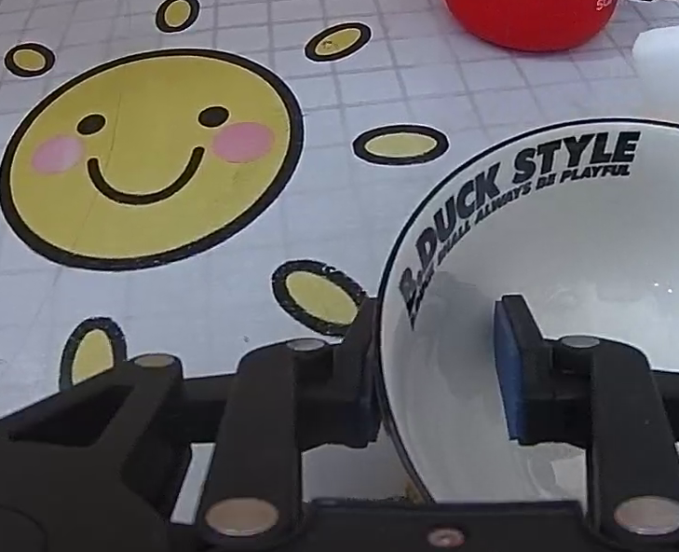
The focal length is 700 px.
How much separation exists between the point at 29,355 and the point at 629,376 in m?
0.170

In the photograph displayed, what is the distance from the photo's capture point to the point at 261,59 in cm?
28.0

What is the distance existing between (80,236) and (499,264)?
0.462 ft

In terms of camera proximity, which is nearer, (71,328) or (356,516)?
(356,516)

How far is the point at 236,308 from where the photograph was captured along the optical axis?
204 mm

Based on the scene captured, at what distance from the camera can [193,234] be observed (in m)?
0.222

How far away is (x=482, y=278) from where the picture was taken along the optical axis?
15.1 centimetres

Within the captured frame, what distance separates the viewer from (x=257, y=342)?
7.72 inches

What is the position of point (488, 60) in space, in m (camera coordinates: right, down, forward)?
(0.062, -0.089, 0.274)

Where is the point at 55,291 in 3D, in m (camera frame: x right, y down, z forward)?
(-0.091, 0.008, 0.208)

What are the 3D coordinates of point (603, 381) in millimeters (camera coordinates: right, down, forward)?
(35, 15, 90)

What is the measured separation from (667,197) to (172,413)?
12.3cm

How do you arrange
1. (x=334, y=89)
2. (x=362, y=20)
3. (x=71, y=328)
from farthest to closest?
(x=362, y=20)
(x=334, y=89)
(x=71, y=328)

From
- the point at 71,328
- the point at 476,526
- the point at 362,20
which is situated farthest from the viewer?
the point at 362,20

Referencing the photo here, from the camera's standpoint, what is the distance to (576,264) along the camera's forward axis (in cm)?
16.1

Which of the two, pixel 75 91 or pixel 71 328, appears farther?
pixel 75 91

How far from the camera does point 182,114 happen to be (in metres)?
0.259

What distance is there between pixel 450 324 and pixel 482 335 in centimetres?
1.2

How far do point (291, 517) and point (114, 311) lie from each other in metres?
0.153

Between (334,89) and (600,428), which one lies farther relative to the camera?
(334,89)

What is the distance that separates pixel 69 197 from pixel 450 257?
0.495 feet

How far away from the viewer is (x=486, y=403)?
0.489 feet

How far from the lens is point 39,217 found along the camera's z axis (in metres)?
0.228
